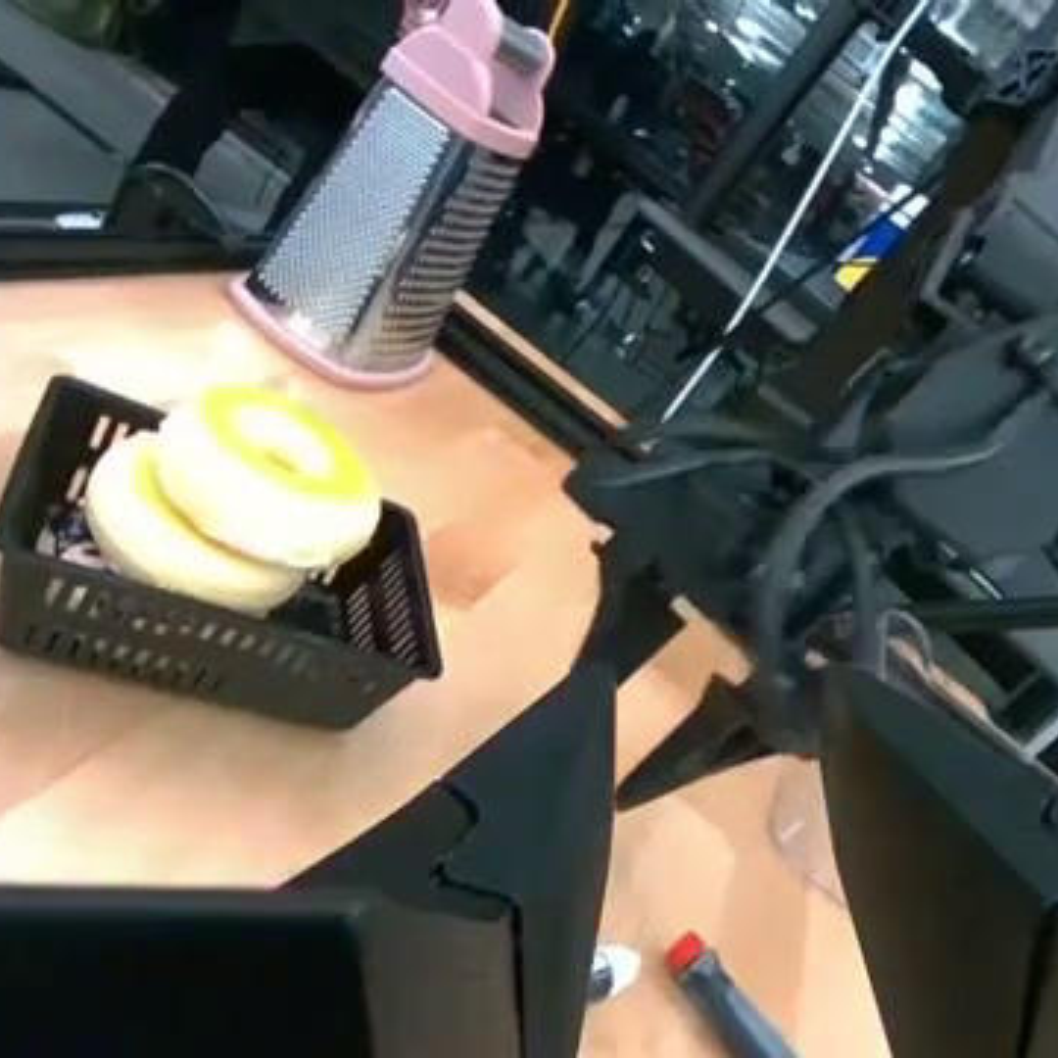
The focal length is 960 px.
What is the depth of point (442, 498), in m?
0.600
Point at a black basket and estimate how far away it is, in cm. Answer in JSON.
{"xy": [312, 662], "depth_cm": 35.0}
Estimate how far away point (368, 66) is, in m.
1.926
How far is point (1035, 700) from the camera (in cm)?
98.8
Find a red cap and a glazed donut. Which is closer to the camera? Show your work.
Red cap: at (686, 950), depth ≈ 39.7 cm
Glazed donut: at (157, 548), depth ≈ 32.2 cm
Compare the depths: 32.2 < 39.7
Closer: glazed donut
